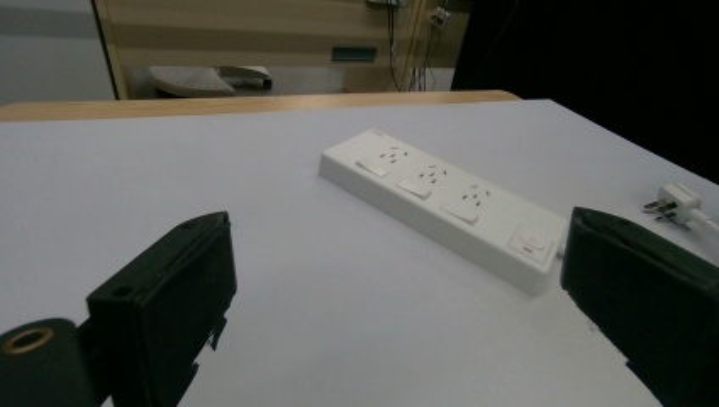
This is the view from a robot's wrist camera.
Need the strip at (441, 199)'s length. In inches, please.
Roughly 8.3 in at its longest.

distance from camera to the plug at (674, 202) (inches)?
I'd say 15.0 in.

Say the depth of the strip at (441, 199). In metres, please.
0.312 m, roughly.

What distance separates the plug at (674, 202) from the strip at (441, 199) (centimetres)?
I'd say 26.8 cm.

